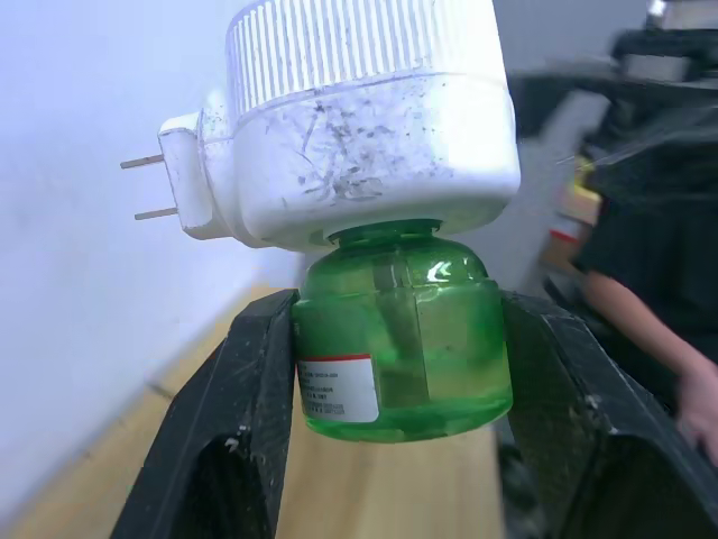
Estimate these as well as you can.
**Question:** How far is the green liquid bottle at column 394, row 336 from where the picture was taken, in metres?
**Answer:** About 0.077 metres.

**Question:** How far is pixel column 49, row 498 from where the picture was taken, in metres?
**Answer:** About 0.261 metres.

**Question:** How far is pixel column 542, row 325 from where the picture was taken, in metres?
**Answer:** About 0.074 metres.

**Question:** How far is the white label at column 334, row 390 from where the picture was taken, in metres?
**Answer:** About 0.080 metres.

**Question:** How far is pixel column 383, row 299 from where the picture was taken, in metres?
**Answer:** About 0.077 metres.

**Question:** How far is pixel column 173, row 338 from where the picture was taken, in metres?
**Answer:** About 0.360 metres.

